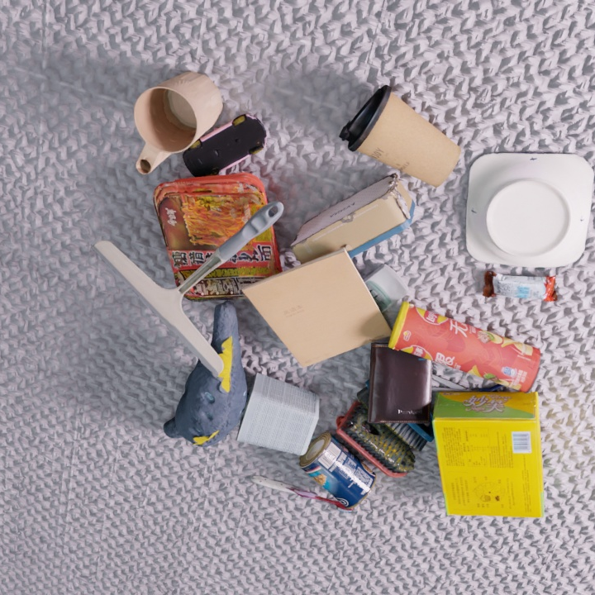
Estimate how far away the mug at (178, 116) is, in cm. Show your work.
Opposite edges: (136, 163), (222, 108)
Physical size parallel to the image plane ≈ 13.4 cm
Size in pixels = √((222 - 136)² + (163 - 108)²) = 102 px
Focal length ≈ 760 px
Distance = focal length · physical size / size in pixels = 760 · 13.4 / 102 = 99.8 cm
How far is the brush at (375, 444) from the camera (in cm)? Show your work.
Opposite edges: (343, 415), (408, 473)
Physical size parallel to the image plane ≈ 14.1 cm
Size in pixels = √((408 - 343)² + (473 - 415)²) = 87 px
Distance = focal length · physical size / size in pixels = 760 · 14.1 / 87 = 123.2 cm
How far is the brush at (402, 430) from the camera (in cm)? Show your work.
Opposite edges: (358, 392), (428, 443)
Physical size parallel to the image plane ≈ 13.6 cm
Size in pixels = √((428 - 358)² + (443 - 392)²) = 87 px
Distance = focal length · physical size / size in pixels = 760 · 13.6 / 87 = 118.8 cm
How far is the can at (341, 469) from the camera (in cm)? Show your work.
Opposite edges: (309, 444), (367, 495)
Physical size parallel to the image plane ≈ 12.7 cm
Size in pixels = √((367 - 309)² + (495 - 444)²) = 77 px
Distance = focal length · physical size / size in pixels = 760 · 12.7 / 77 = 125.4 cm
